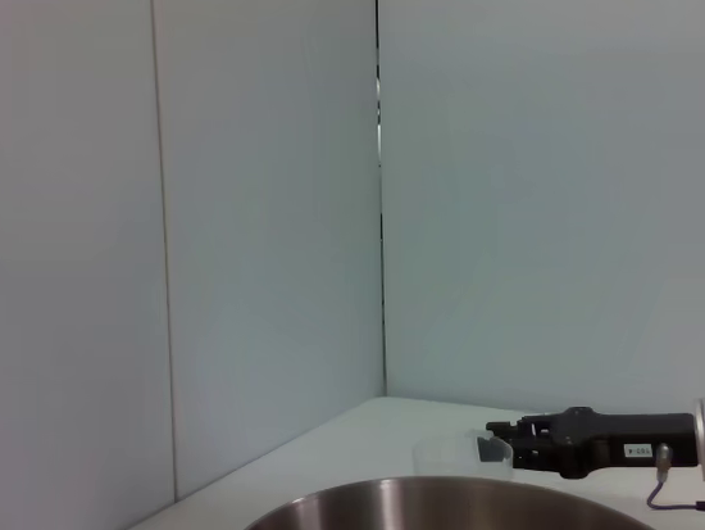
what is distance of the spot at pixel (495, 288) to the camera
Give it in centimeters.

92.9 centimeters

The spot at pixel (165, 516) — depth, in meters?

0.641 meters

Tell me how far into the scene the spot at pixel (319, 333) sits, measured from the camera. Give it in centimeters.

86.9 centimeters

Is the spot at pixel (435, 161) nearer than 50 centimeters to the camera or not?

no

